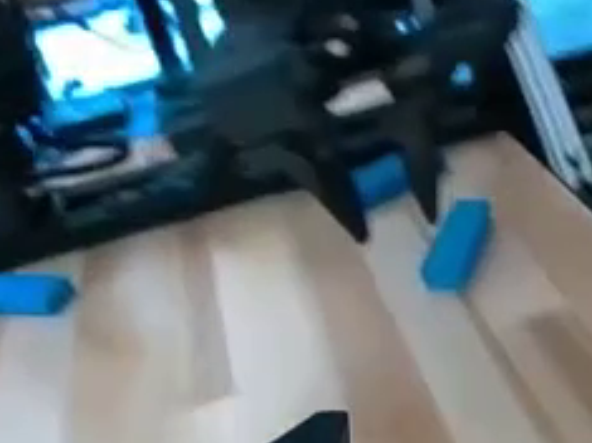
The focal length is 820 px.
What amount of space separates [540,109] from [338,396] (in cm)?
26.0

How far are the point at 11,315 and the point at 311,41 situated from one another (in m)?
0.297

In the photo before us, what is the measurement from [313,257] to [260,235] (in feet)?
0.185

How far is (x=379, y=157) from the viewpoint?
23.51 inches

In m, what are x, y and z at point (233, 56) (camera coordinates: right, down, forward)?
(-0.023, -0.066, 0.349)

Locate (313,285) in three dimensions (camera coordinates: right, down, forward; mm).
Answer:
(12, 38, 486)

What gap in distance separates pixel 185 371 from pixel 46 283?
13.7cm

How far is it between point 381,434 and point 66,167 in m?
0.391

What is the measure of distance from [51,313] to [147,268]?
64 mm

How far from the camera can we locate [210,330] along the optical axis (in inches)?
18.50

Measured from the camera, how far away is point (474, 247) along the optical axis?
46.3 cm

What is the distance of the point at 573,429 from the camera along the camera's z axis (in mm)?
331

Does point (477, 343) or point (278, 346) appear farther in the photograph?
point (278, 346)

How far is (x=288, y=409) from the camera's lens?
39.4cm

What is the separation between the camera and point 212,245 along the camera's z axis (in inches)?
22.09

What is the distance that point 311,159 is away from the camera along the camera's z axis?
1.375 feet

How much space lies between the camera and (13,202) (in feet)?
1.936

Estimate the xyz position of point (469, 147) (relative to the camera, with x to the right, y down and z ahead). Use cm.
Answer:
(12.9, -5.5, 59.9)

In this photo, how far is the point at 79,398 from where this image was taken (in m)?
0.445
